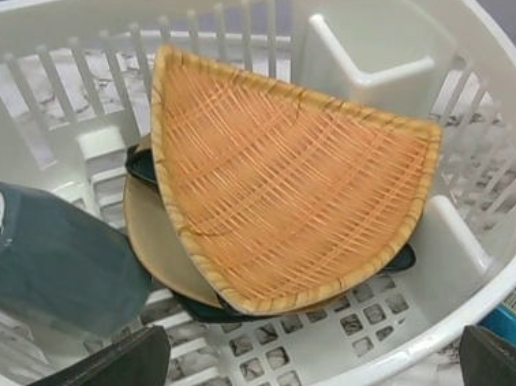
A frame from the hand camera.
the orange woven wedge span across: 18.3 centimetres
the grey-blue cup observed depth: 30.7 centimetres
